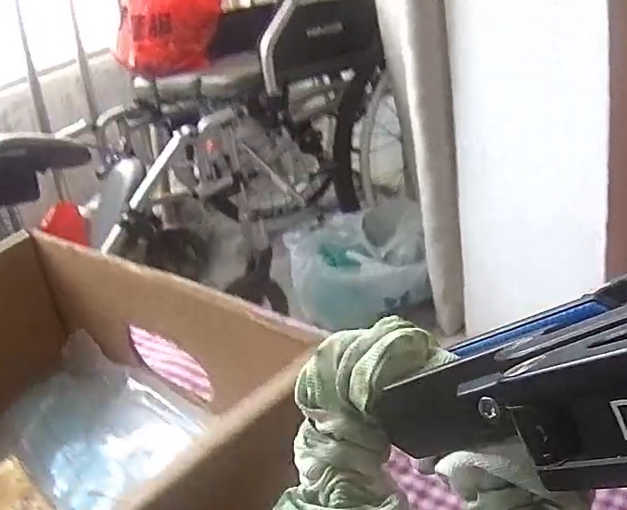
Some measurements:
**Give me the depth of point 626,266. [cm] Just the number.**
97.3

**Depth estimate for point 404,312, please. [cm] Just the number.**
129.8

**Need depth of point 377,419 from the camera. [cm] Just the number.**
15.2

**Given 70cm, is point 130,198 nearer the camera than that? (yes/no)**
No.

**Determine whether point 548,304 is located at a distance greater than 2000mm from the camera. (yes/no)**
No.

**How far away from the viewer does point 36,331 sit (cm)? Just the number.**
42.2

